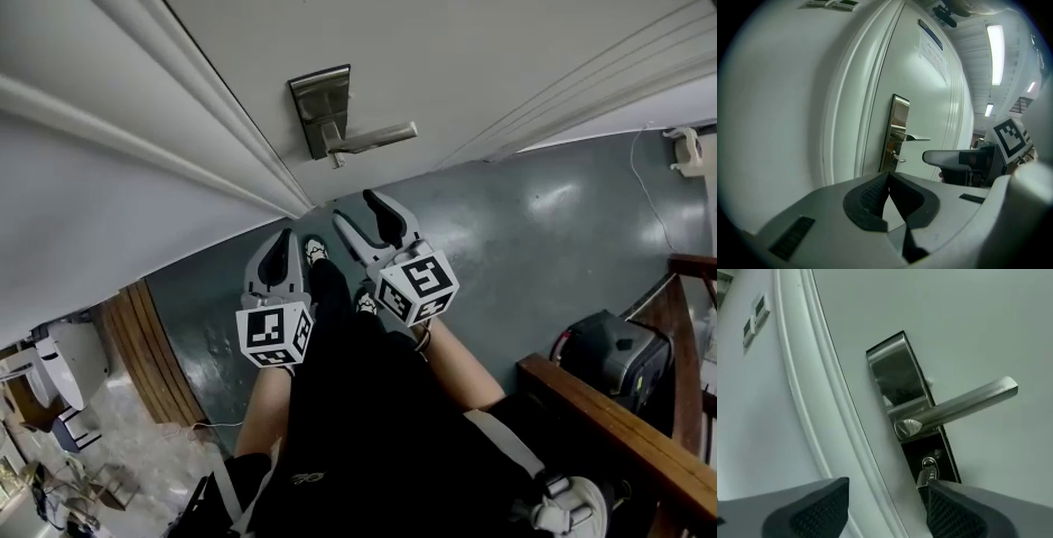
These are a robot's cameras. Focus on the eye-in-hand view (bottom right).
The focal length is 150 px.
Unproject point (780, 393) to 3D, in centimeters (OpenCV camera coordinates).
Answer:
(-26.1, -2.7, 34.1)

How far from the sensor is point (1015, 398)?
0.518ft

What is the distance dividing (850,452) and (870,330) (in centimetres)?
20.9

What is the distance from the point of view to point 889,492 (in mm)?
246

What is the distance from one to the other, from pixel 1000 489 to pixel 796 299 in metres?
0.527

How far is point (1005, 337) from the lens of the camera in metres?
0.156

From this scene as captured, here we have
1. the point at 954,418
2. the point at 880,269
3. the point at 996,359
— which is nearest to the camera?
the point at 954,418

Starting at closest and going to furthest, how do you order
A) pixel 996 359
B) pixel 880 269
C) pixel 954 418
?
pixel 954 418 < pixel 996 359 < pixel 880 269

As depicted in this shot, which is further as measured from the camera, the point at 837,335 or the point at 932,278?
the point at 837,335

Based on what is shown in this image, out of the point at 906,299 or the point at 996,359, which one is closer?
the point at 996,359

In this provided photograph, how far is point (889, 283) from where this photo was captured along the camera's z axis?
21.2 centimetres

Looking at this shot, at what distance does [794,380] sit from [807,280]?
24.1cm

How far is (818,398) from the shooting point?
0.879 feet

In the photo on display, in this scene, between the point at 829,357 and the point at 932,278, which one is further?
the point at 829,357

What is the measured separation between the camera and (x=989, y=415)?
6.81 inches

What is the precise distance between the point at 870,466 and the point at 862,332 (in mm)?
231

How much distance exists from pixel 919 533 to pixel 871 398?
27.0 centimetres

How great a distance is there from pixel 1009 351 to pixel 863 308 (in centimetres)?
23.0

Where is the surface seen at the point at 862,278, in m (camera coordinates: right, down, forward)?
(-0.042, -0.225, 0.231)

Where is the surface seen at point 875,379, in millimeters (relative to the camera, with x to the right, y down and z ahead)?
(-14, -37, 227)

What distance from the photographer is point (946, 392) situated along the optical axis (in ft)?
0.638

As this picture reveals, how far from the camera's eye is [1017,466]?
159mm

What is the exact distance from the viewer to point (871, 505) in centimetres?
25.1
